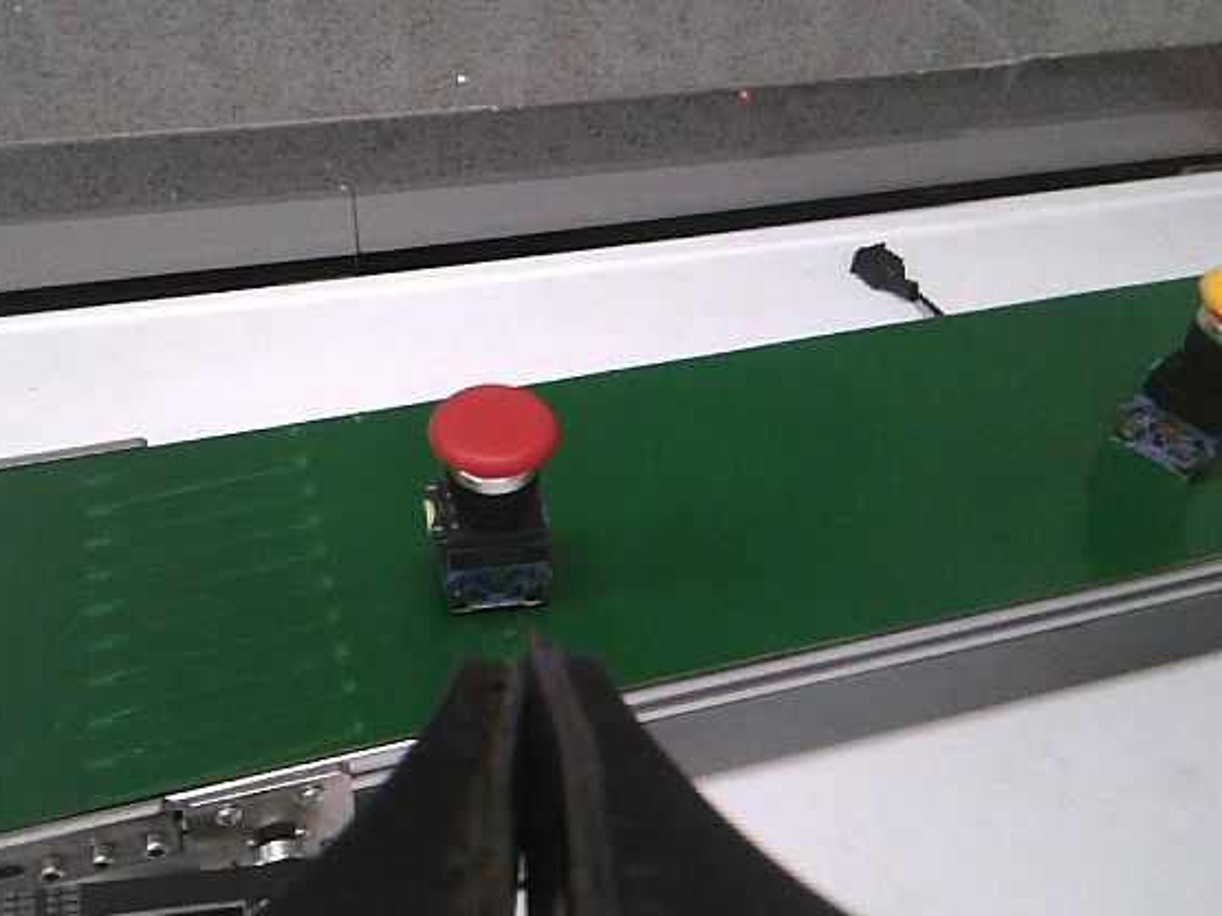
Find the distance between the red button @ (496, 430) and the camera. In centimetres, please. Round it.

In this image, the depth of the red button @ (496, 430) is roughly 31 cm.

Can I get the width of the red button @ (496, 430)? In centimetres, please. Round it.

The red button @ (496, 430) is approximately 4 cm in width.

